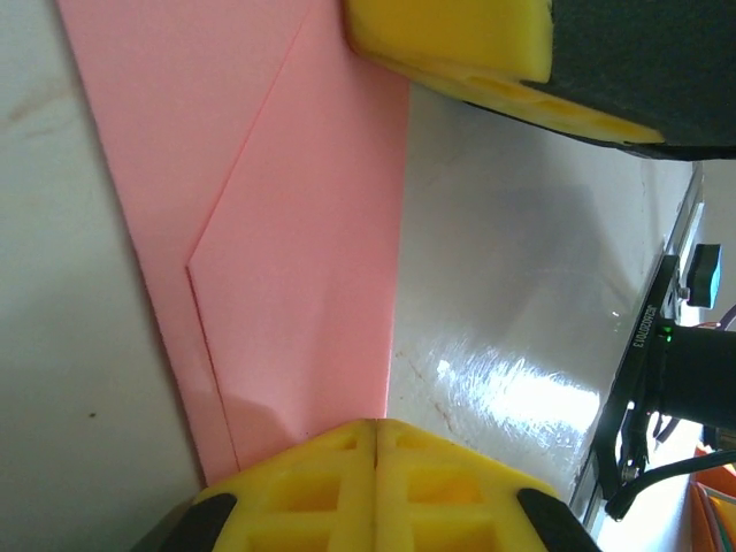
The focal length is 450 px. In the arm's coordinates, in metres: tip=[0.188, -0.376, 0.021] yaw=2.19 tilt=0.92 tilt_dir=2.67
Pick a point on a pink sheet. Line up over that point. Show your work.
Pink sheet: pixel (251, 137)
Going straight down, the gripper lands at: (354, 435)
Offset right in the picture ≈ -0.024 m
Offset up in the picture ≈ 0.059 m
Picture right, in the arm's axes = (cos(yaw), sin(yaw)) = (cos(2.19), sin(2.19)) = (-0.580, 0.814)
Picture up, in the arm's axes = (-sin(yaw), cos(yaw)) = (-0.814, -0.580)
Move = offset right × picture right + offset up × picture up = -0.024 × (-0.580, 0.814) + 0.059 × (-0.814, -0.580) = (-0.034, -0.054) m
Target = tip + move = (0.188, -0.376) + (-0.034, -0.054) = (0.154, -0.430) m
Distance to move = √((-0.034)² + (-0.054)²) = 0.064 m
Lined up before moving (within 0.02 m)? 0.064 ≥ 0.02, so no
